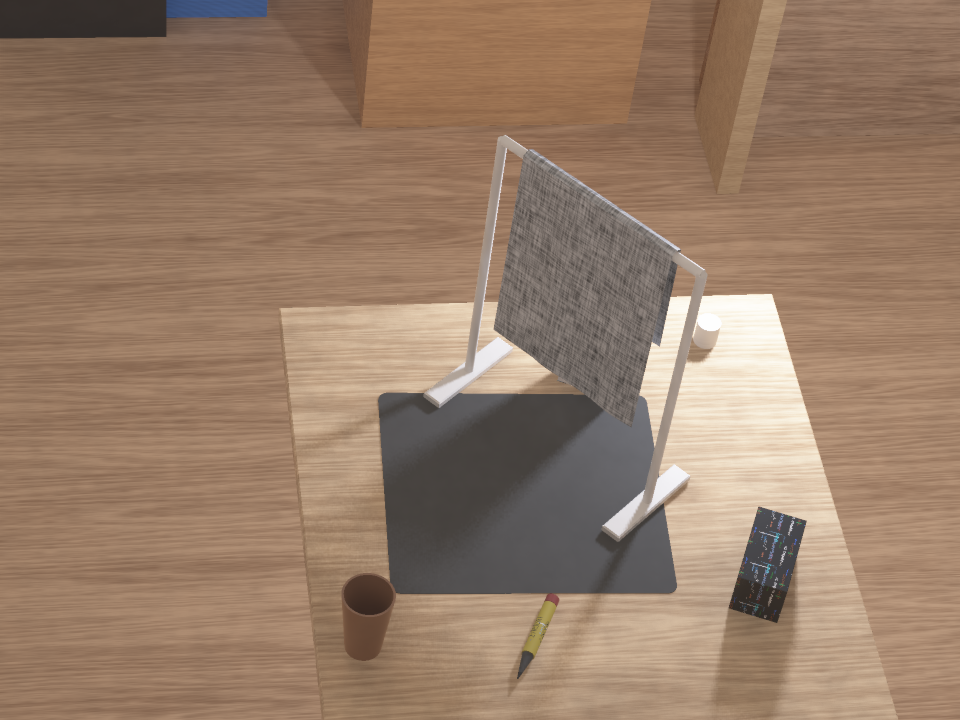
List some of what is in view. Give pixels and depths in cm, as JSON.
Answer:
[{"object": "cup", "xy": [366, 614], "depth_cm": 311.8}, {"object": "marker", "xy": [538, 631], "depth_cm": 314.9}]

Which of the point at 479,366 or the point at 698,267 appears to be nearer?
the point at 698,267

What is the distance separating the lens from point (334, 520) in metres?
3.26

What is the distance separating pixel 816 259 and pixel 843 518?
0.69m

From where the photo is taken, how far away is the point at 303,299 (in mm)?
4745

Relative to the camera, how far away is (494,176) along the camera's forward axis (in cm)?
316.8

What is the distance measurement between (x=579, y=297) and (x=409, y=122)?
199.5cm

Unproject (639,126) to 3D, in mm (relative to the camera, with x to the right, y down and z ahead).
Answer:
(345, -505, 5193)

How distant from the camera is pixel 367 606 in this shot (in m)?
3.11

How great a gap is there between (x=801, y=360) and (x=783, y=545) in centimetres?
158.7

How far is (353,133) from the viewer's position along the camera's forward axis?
5.08m

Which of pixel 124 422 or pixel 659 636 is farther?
pixel 124 422

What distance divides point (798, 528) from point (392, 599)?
579mm

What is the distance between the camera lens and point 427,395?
341.6 cm

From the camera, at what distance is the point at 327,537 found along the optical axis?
3241 mm

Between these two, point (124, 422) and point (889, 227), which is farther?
point (889, 227)

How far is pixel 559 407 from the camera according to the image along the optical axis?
344.0cm

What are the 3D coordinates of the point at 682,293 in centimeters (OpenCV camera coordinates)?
(41.0, -13.5, 486.4)
